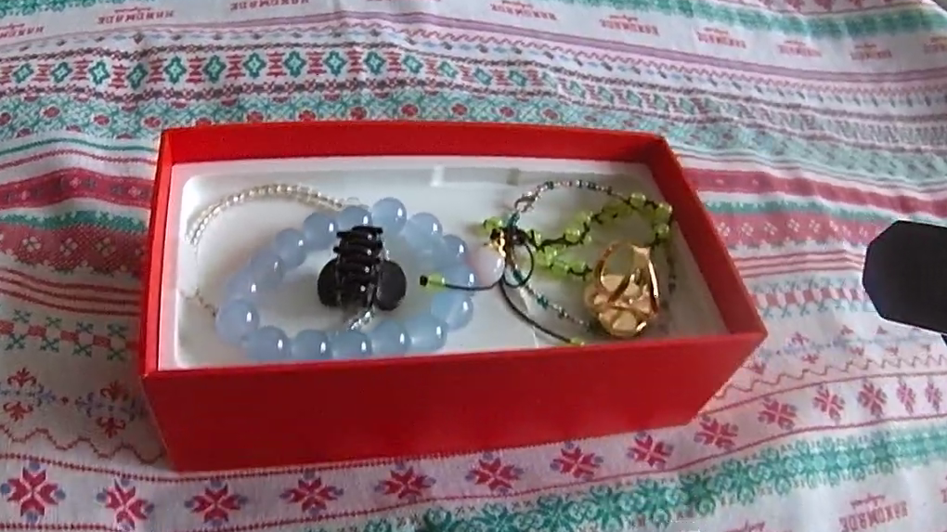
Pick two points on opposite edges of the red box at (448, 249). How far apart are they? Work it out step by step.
Actual span ≈ 11.1 cm
Edges: (444, 122), (456, 452)
Span in the image = √((456 - 444)² + (452 - 122)²) = 330 px
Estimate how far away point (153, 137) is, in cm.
26.3
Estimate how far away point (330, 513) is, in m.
0.20
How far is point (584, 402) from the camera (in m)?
0.20
